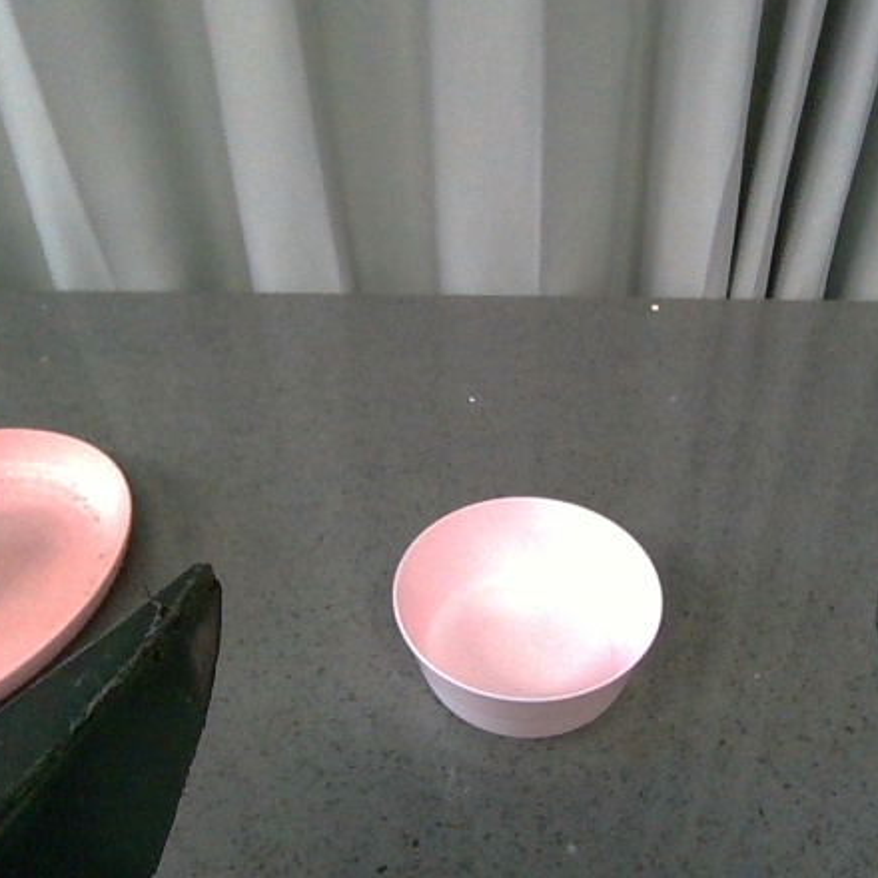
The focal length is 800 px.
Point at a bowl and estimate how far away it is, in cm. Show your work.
Position in the image: (525, 597)
Endpoints: (479, 503), (588, 721)
Size in pixels = √((588 − 479)² + (721 − 503)²) = 244 px
Physical size ≈ 12.1 cm
Distance = focal length × physical size ÷ size in pixels = 800 × 12.1 ÷ 244 = 39.7 cm
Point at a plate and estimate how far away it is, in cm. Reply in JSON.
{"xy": [36, 503], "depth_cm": 47.5}
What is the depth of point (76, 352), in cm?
64.1
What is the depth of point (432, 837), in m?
0.311
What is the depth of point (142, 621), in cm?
8.5
